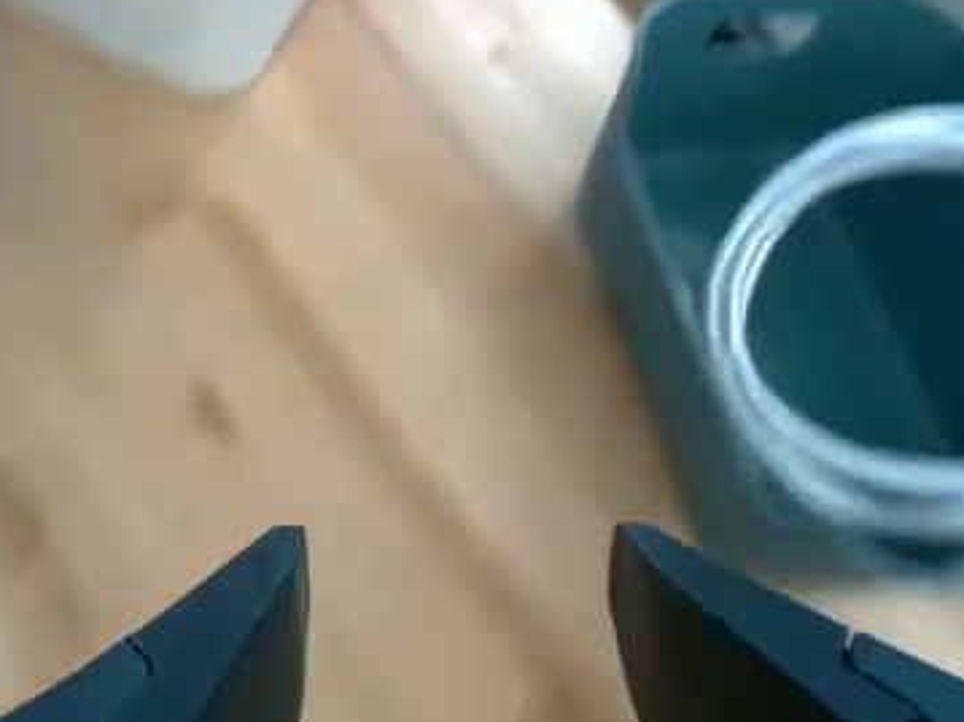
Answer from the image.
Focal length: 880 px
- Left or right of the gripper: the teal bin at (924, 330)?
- Right.
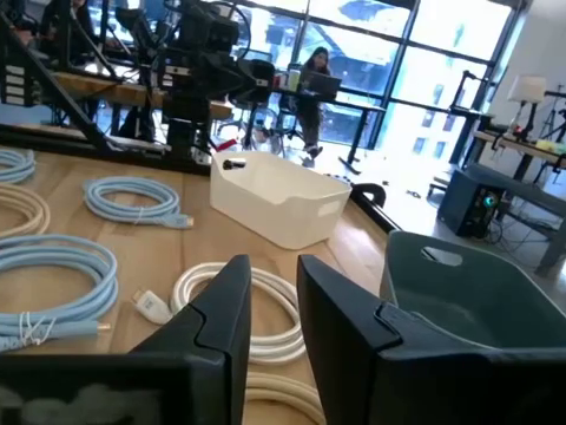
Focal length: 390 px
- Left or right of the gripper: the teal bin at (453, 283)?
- Right.
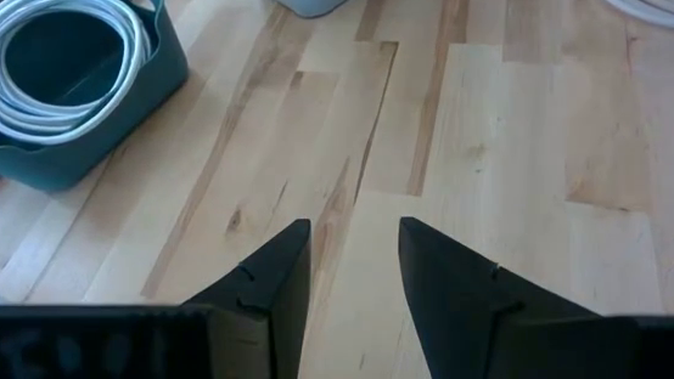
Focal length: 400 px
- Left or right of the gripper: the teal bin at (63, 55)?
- Left.
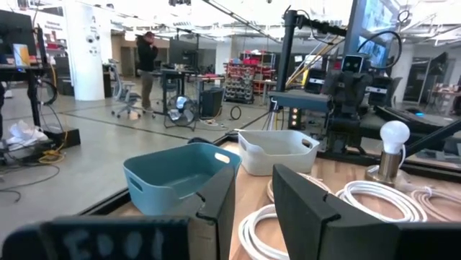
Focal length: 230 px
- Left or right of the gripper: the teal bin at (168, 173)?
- Left.
